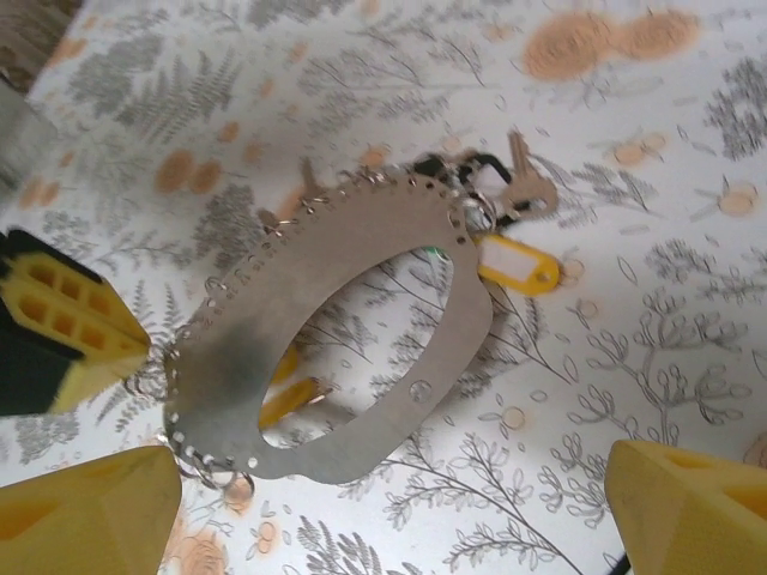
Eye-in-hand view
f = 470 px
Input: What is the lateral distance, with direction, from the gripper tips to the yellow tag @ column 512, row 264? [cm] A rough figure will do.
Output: About 6 cm to the right, I think.
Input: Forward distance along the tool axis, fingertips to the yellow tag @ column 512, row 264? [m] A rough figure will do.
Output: Approximately 0.12 m.
